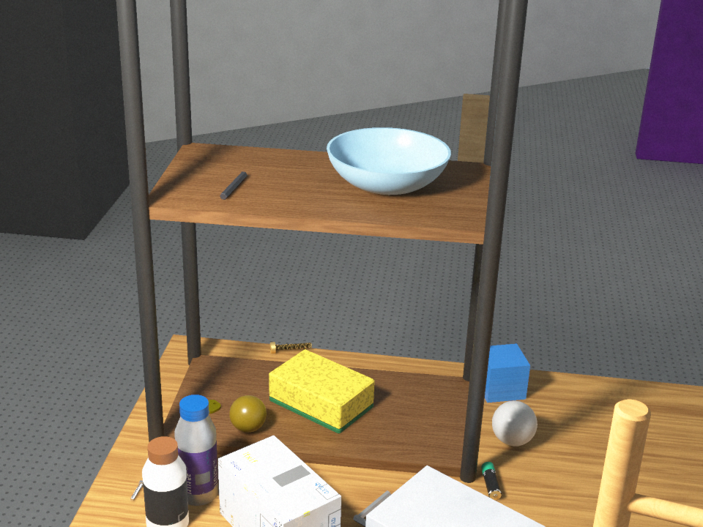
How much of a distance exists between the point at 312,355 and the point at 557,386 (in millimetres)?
321

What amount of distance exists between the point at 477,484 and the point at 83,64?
2.597m

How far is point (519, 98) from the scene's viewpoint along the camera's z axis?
16.448 ft

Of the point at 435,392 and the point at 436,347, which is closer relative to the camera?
the point at 435,392

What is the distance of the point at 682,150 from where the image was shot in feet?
14.178

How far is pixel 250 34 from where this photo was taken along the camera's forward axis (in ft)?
14.340

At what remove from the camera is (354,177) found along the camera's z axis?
1080 millimetres

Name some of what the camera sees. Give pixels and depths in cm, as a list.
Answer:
- sponge (321,391): 122.9 cm

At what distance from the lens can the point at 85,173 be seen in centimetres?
350.1

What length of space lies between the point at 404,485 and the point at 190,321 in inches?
15.04

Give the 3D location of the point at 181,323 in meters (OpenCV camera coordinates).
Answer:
(-0.503, 0.178, 3.096)

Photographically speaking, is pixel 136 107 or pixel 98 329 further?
pixel 98 329

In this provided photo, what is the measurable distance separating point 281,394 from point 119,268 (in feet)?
7.314

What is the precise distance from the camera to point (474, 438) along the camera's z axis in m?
1.146

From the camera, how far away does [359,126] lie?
15.128 feet

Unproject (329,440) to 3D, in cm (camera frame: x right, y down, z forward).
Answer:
(-2.5, 20.5, 121.4)

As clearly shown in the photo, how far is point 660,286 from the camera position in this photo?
133.52 inches

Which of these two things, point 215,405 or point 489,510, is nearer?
point 489,510
